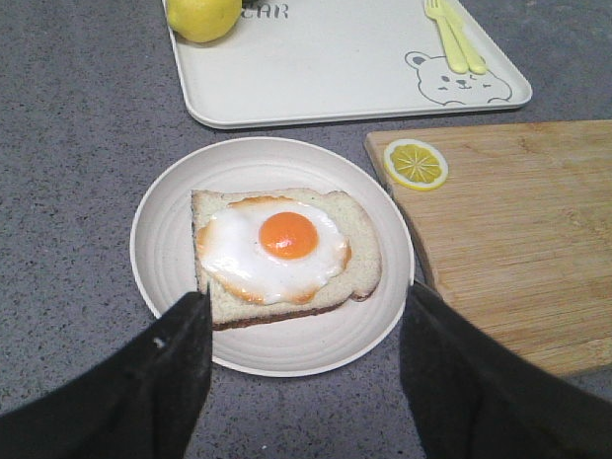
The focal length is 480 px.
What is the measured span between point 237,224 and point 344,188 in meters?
0.100

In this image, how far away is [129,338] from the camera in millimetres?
309

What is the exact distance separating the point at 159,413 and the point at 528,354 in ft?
1.016

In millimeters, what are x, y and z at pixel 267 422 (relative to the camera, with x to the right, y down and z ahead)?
(-23, 115, 295)

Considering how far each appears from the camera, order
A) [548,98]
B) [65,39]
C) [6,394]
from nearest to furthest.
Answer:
1. [6,394]
2. [65,39]
3. [548,98]

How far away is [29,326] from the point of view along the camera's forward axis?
303 mm

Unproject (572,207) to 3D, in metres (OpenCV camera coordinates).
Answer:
(0.232, -0.019, 0.426)

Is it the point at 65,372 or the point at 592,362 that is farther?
the point at 592,362

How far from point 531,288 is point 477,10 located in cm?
44.2

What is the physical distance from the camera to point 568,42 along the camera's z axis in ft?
2.069

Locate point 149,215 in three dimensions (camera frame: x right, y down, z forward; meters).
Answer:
(-0.110, -0.010, 0.342)

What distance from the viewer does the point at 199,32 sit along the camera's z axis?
468mm

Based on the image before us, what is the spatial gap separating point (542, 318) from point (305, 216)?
185mm

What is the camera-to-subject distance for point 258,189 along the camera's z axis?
39.2cm

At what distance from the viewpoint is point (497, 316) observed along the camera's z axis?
0.347 metres

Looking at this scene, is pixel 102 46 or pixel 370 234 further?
pixel 102 46

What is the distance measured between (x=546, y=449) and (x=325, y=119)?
409 millimetres

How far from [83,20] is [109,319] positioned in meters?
0.338

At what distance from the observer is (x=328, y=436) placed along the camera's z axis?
29.7 cm

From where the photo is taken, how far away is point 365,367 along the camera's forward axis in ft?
1.070

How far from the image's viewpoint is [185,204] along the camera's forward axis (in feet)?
1.204

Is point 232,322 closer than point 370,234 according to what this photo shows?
Yes

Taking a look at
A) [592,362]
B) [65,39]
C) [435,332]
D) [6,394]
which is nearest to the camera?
[435,332]
